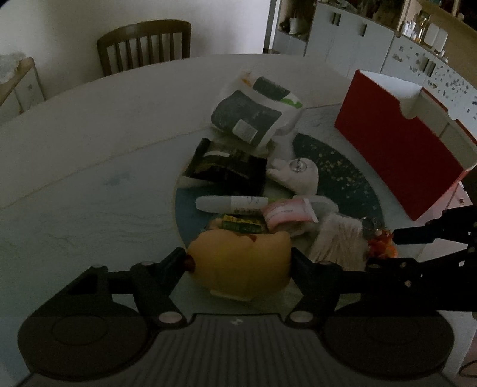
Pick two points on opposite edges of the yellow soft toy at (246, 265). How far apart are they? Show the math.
Actual span ≈ 5.8 cm
Endpoints: (193, 263), (289, 267)
Span in pixels = √((289 − 193)² + (267 − 263)²) = 96 px
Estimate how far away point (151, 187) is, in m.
0.22
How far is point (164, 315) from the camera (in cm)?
6.3
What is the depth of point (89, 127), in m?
0.28
